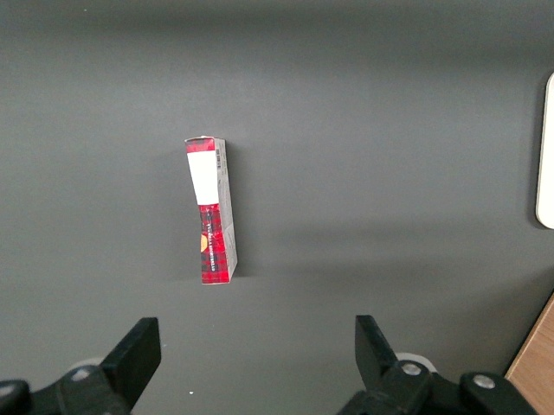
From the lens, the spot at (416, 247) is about 21.7 inches away.
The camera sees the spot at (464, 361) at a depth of 23.7 inches.
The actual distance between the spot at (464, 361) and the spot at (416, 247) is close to 9.5 inches.
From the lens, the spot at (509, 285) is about 22.2 inches away.
